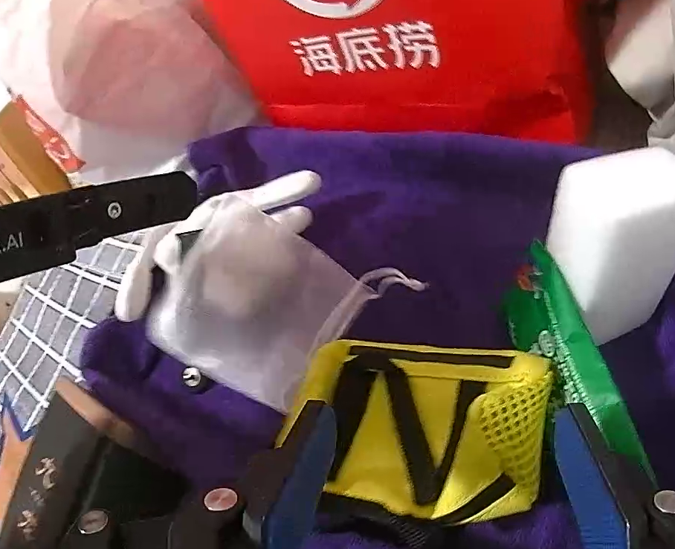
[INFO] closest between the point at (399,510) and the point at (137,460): point at (399,510)
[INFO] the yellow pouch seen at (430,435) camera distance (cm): 15
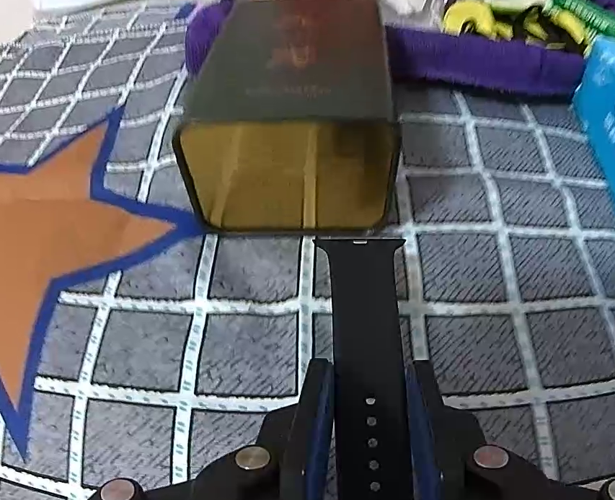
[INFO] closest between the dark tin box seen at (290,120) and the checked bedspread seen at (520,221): dark tin box
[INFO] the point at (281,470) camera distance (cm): 8
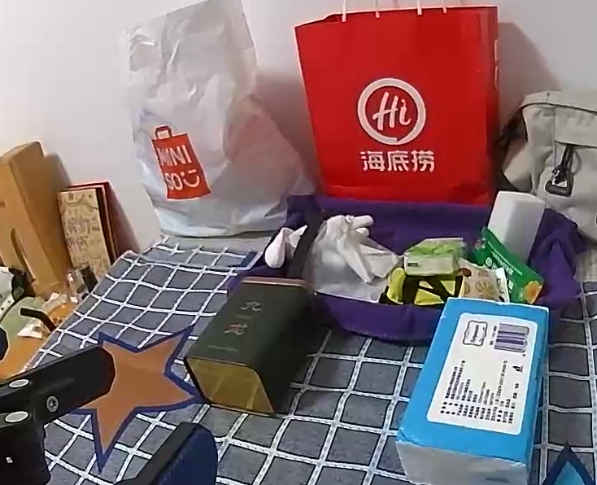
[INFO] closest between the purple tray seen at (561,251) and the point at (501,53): purple tray seen at (561,251)
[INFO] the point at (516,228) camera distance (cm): 49
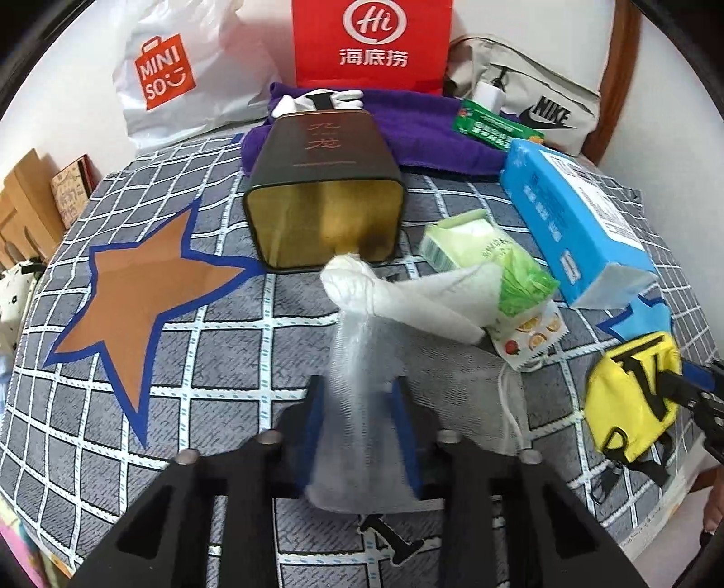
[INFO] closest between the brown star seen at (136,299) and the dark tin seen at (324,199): dark tin
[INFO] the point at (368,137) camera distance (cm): 14
